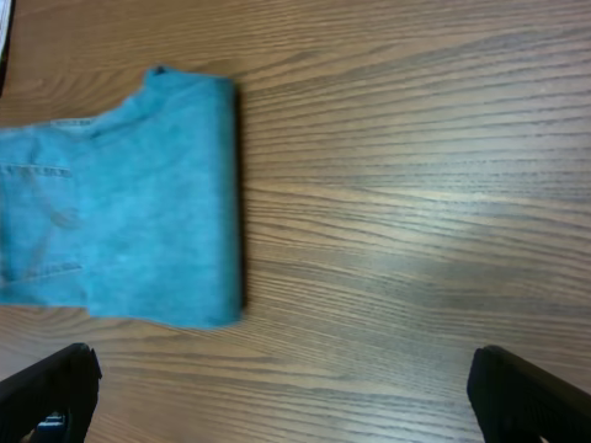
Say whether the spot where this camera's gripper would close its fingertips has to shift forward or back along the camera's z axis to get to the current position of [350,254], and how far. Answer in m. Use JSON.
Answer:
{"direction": "forward", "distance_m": 0.250}

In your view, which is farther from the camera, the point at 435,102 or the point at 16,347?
the point at 16,347

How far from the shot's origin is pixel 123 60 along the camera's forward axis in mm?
447

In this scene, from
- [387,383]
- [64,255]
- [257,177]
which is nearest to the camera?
[387,383]

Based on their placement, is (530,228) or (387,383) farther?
(387,383)

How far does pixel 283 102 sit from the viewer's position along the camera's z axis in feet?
1.207

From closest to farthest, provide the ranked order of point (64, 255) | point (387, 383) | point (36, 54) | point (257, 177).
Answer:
point (387, 383) < point (257, 177) < point (64, 255) < point (36, 54)

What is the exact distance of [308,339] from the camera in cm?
36.2

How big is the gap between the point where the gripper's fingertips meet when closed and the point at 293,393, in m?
0.300

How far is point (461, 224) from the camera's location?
31.0 cm

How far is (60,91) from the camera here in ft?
1.606

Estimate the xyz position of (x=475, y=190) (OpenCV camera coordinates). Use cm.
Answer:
(13.7, -2.4, 30.6)

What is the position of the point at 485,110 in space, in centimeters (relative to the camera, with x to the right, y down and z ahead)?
(14.3, -8.4, 30.2)

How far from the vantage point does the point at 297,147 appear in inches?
14.31

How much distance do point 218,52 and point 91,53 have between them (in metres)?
0.185

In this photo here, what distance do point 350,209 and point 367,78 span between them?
0.112 metres

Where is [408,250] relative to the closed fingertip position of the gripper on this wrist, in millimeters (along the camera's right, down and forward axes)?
(94, -11, 231)

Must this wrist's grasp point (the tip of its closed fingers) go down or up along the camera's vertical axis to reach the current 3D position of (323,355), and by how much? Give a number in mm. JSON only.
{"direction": "down", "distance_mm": 85}

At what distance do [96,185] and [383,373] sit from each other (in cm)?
34.3

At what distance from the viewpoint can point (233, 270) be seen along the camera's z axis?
371 mm

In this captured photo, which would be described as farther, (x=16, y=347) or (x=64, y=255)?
(x=16, y=347)

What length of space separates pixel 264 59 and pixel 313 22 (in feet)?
0.183

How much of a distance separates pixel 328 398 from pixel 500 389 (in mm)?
298

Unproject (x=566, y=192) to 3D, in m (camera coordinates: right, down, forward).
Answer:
(0.190, -0.020, 0.283)

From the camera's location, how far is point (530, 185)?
29.2 cm

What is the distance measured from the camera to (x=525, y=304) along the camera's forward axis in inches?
11.57

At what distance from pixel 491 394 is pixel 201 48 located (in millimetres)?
407
